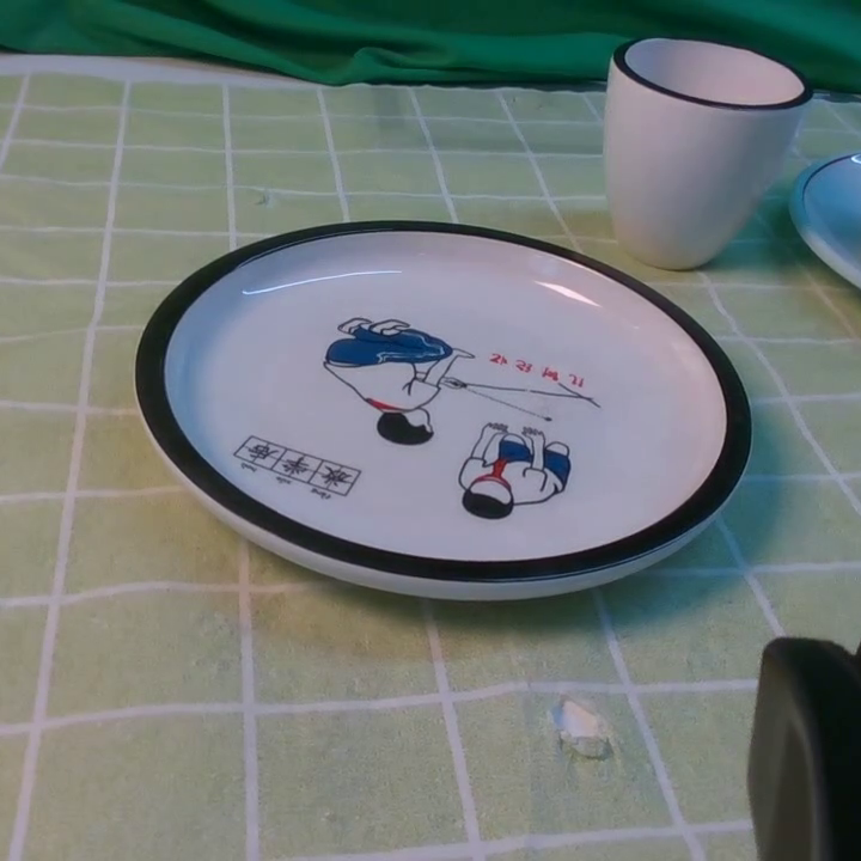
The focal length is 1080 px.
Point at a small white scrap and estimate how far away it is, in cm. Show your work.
Location: (581, 725)
Edges: (551, 715), (611, 745)
Size in the image = sqrt((611 - 551)^2 + (745 - 715)^2) = 67 px
True size ≈ 1.6 cm
Distance from the camera = focal length * true size / size in the image = 1080 * 1.6 / 67 = 25.8 cm
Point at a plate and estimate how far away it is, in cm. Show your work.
Location: (444, 408)
Edges: (135, 367), (748, 454)
Size in the image = sqrt((748 - 135)^2 + (454 - 367)^2) = 619 px
True size ≈ 18.2 cm
Distance from the camera = focal length * true size / size in the image = 1080 * 18.2 / 619 = 31.8 cm
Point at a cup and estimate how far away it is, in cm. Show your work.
Location: (677, 201)
Edges: (604, 145), (781, 167)
Size in the image = sqrt((781 - 604)^2 + (167 - 145)^2) = 178 px
True size ≈ 6.7 cm
Distance from the camera = focal length * true size / size in the image = 1080 * 6.7 / 178 = 40.7 cm
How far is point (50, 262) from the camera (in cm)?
40.2
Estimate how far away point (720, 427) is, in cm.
32.9
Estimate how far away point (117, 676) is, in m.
0.26
